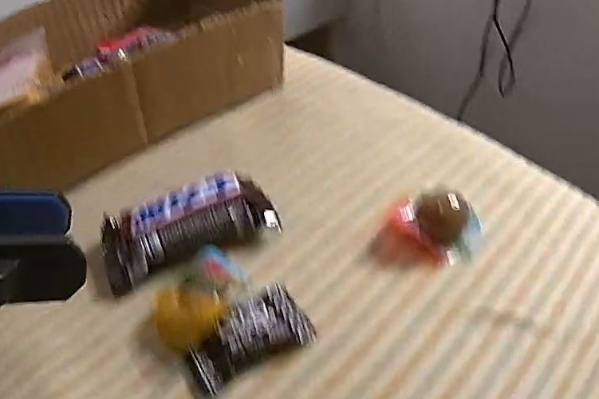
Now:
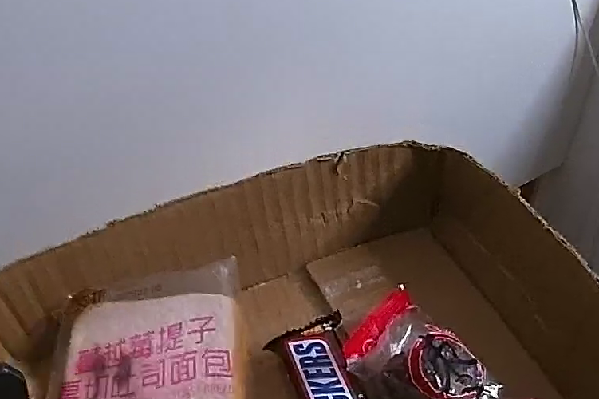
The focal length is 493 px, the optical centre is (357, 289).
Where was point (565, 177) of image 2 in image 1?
[351, 23]
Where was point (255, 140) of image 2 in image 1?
out of view
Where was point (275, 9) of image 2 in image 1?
out of view
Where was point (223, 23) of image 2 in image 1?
out of view
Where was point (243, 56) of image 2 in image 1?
out of view
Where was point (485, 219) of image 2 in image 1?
out of view
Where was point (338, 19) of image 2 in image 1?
out of view
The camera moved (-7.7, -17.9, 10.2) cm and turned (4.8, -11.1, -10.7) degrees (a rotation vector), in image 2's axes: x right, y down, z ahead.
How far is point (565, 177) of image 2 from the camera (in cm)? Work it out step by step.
Match in image 1: (351, 23)
Lens distortion: too large to triangulate
Estimated depth ≈ 56.5 cm
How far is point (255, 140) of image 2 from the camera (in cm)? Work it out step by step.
Match in image 1: out of view, so can't triangulate
Estimated depth ≈ 29.4 cm
